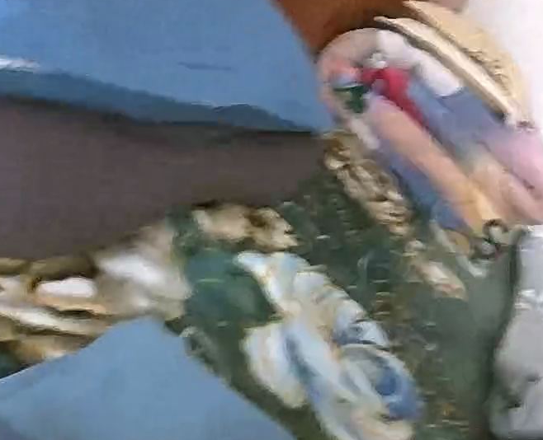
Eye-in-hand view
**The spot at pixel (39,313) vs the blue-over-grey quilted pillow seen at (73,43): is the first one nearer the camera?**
No

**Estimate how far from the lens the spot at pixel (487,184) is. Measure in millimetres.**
927 millimetres

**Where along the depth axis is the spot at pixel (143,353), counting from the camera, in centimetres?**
27.8 centimetres

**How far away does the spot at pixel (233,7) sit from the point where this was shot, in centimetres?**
43.3 centimetres

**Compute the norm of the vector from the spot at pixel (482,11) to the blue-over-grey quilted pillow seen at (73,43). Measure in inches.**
65.3 inches

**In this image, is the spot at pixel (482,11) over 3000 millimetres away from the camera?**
No

